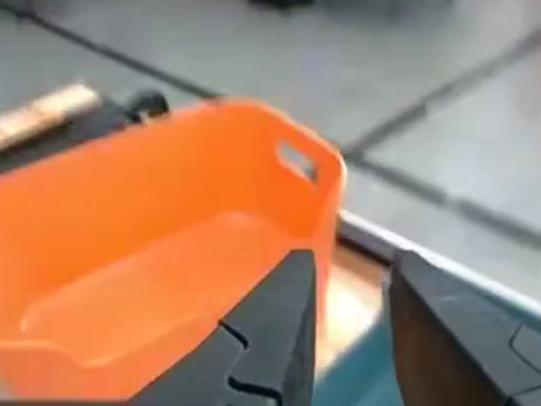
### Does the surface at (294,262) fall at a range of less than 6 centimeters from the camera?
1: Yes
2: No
2

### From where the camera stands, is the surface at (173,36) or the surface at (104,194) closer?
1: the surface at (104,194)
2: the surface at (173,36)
1

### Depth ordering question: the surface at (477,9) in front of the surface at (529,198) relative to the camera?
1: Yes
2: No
2

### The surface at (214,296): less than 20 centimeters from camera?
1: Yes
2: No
2

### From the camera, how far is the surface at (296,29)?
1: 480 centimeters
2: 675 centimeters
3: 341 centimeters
3

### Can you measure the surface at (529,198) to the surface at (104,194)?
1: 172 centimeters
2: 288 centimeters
1

